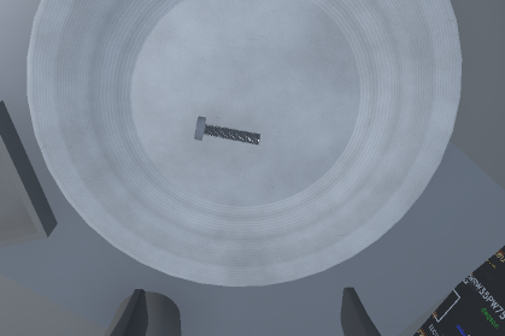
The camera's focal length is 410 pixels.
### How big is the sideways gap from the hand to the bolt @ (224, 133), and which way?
1.1 centimeters left

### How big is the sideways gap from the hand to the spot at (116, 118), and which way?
8.1 centimeters left

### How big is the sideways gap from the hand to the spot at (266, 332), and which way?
2.1 centimeters right

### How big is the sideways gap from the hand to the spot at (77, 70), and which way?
9.7 centimeters left

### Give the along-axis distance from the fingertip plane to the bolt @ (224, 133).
Approx. 16.3 centimeters

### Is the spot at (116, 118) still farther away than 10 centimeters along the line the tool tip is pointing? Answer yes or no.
Yes

